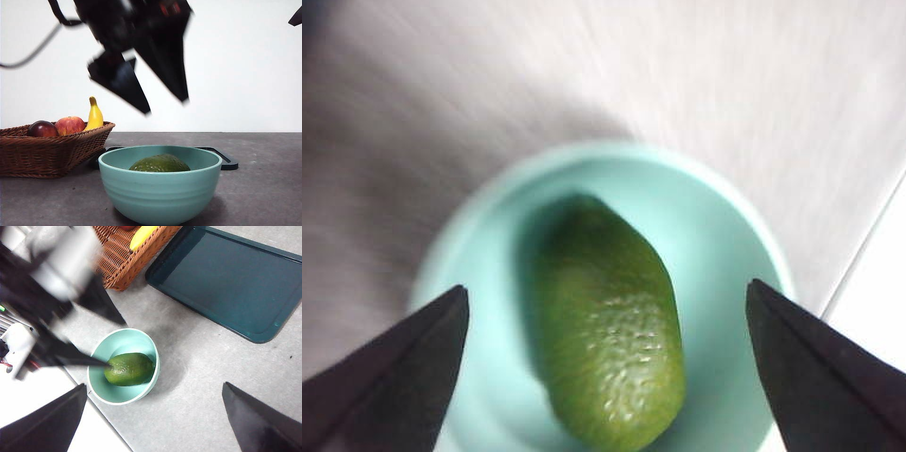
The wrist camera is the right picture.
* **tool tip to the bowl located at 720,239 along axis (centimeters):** 7.2
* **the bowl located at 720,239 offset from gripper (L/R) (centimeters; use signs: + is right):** 4.0
